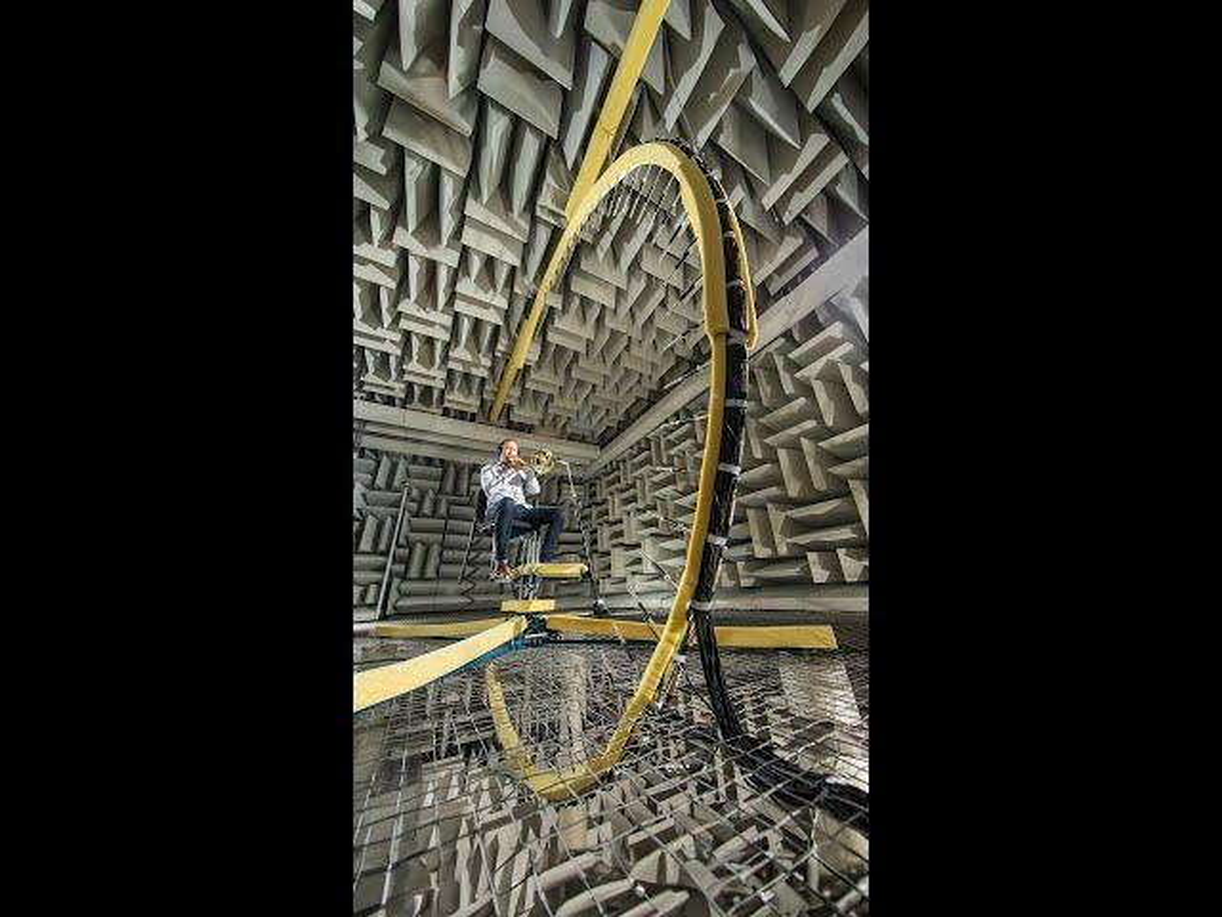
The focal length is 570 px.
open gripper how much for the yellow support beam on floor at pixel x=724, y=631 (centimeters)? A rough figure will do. Approximately 11 cm.
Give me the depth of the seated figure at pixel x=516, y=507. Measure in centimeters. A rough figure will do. I'd say 484 cm.
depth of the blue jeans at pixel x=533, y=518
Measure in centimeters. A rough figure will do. Roughly 483 cm from the viewpoint.
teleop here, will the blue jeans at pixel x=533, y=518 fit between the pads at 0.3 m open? nope
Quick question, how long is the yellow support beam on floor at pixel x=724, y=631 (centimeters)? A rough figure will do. It's about 164 cm long.
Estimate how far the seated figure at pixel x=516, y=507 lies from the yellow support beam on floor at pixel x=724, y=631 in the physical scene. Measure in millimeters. It's about 2161 mm.
